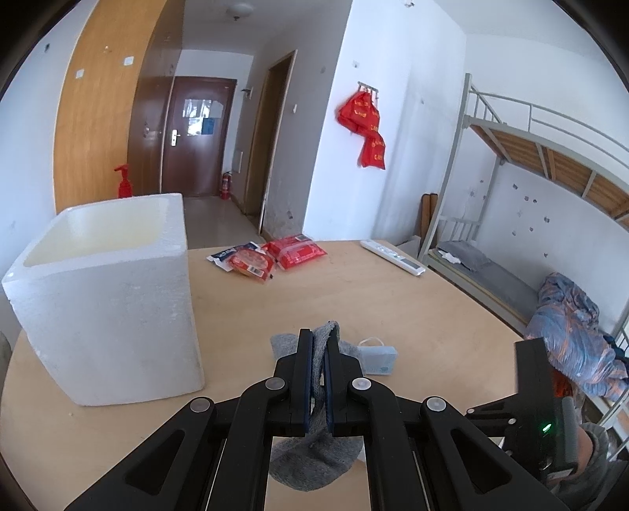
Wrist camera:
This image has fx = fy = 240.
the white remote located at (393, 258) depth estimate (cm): 59.0
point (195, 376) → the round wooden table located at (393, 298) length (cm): 37.2
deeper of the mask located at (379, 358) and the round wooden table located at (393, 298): round wooden table
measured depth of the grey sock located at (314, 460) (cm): 8.8
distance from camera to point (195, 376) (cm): 19.5
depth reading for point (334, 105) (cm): 137.4
